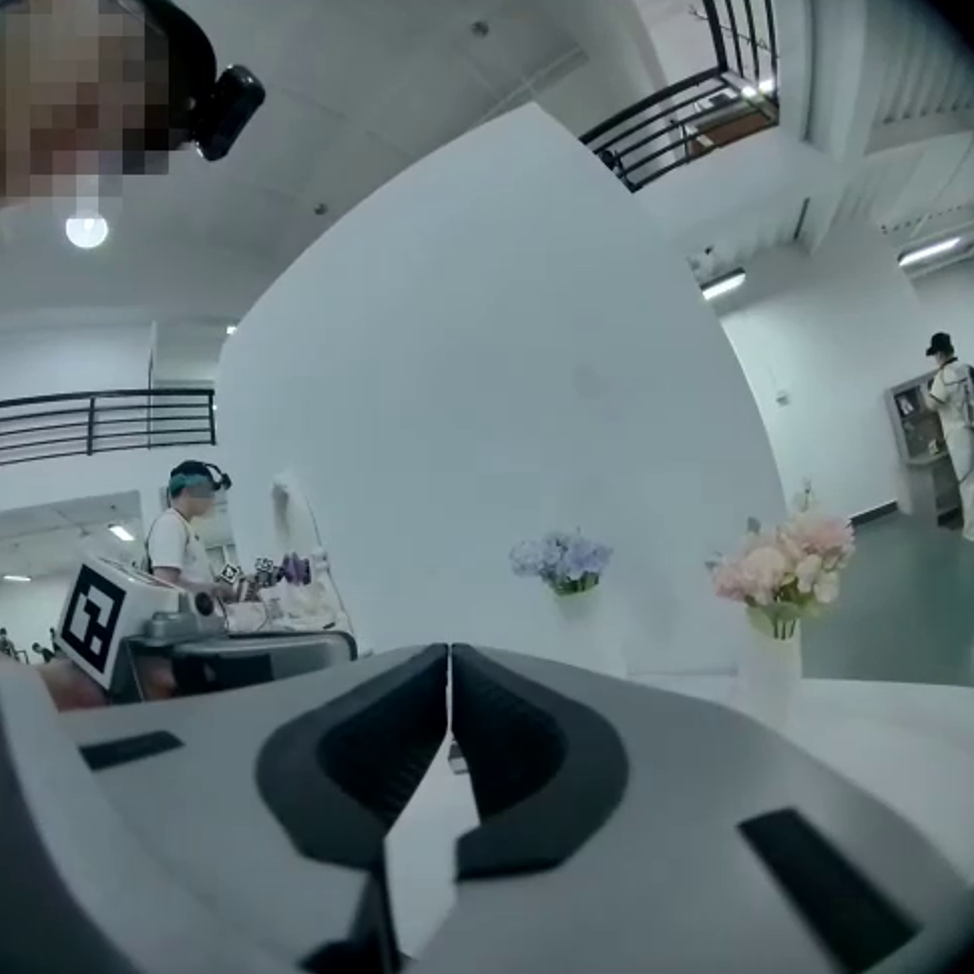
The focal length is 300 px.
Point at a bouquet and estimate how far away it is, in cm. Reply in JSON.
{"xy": [571, 563], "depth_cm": 38.9}
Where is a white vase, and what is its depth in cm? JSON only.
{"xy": [593, 645], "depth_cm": 39.6}
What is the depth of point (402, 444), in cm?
86.0
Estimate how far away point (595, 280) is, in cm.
45.8
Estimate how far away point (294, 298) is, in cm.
134.3
